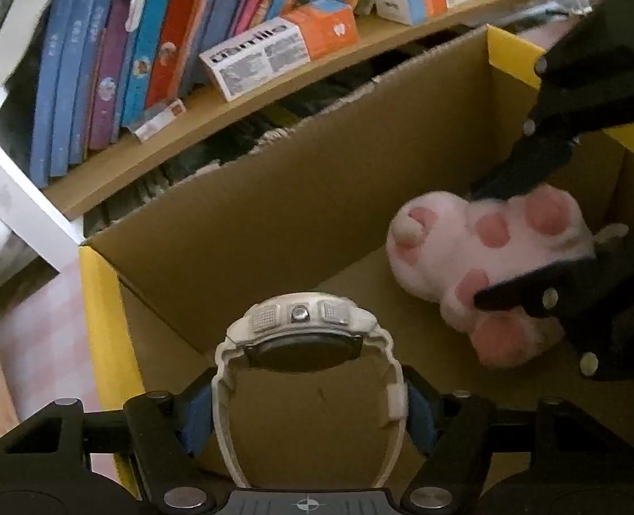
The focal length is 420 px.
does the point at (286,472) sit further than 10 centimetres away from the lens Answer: Yes
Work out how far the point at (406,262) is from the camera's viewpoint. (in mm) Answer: About 198 millimetres
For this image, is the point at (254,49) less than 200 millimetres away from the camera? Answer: No
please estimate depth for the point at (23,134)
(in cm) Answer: About 34.3 centimetres
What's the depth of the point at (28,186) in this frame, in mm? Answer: About 297 millimetres
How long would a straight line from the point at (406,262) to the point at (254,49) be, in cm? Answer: About 25.4 centimetres
